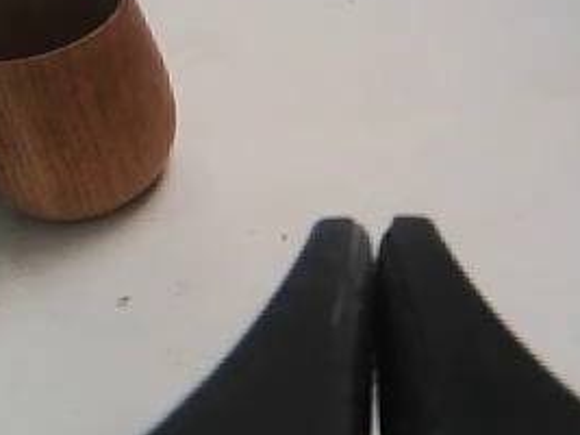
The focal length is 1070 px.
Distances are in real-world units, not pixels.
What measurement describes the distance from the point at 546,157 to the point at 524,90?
0.147 ft

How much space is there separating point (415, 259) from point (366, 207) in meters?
0.28

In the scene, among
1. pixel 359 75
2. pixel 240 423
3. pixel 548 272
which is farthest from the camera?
pixel 359 75

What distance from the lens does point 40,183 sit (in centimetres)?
39.2

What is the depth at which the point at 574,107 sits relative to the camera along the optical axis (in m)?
0.42

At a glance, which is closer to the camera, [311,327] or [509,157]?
[311,327]

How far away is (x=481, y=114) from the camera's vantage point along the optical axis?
42.7cm

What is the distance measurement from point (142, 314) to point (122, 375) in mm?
25

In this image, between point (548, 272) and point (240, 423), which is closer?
point (240, 423)

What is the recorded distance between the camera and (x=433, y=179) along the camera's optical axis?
403 mm

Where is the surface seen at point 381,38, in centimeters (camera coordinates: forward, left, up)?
(47.9, -4.1, 8.1)

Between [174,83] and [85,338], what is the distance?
144 millimetres

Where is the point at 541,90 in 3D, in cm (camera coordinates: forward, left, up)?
(43.3, -10.4, 5.2)

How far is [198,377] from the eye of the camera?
13.73 inches

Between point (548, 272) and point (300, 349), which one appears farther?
point (548, 272)

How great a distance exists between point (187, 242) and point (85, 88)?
67 mm

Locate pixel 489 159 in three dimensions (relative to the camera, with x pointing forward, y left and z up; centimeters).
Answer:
(40.6, -7.6, 2.2)

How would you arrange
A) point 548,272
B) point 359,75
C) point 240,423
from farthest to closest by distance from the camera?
point 359,75 > point 548,272 > point 240,423

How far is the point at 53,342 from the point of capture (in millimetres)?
371

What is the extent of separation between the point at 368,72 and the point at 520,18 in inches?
3.04

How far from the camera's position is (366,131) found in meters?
0.43

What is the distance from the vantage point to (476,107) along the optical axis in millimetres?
431

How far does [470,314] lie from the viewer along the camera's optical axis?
3.91 inches
